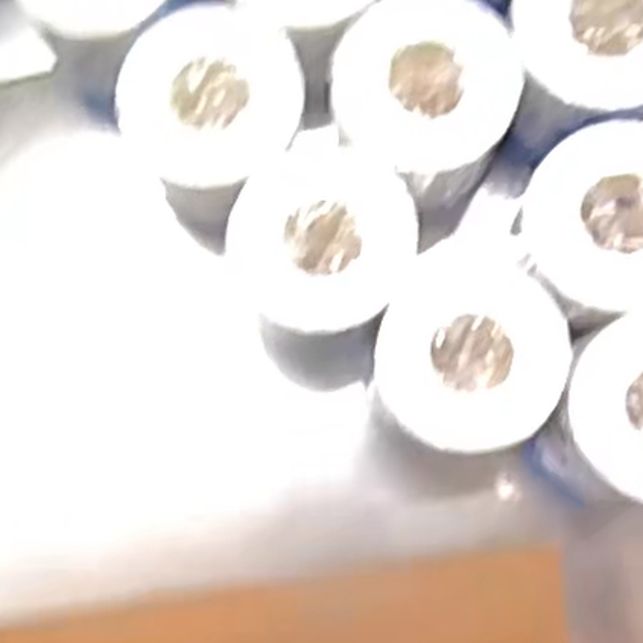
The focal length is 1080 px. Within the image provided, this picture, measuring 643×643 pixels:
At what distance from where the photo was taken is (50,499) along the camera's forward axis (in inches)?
27.34

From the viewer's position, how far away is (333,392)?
0.706 meters

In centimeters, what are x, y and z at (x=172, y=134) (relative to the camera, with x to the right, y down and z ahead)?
(-8.0, -10.1, 58.0)

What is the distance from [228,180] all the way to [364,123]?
0.255 feet

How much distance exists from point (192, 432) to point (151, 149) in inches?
8.17

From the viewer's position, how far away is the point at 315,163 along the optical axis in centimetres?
58.0

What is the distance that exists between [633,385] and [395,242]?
0.142 metres

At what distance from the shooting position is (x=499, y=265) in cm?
57.4

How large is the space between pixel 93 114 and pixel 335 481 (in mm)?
280

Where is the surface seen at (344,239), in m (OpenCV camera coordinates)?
(0.012, -0.043, 0.567)

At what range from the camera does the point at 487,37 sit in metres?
0.587

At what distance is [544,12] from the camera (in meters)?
0.591

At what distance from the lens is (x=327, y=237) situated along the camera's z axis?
0.566 metres

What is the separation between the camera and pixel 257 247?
568 millimetres

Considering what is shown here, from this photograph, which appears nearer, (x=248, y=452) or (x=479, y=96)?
(x=479, y=96)

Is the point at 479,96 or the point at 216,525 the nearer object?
the point at 479,96

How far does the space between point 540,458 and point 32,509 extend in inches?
12.78

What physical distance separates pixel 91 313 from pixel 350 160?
0.713ft

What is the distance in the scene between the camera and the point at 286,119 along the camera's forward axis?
586mm

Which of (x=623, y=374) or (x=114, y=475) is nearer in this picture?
(x=623, y=374)

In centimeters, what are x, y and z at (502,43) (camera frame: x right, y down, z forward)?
(9.5, -14.7, 58.6)
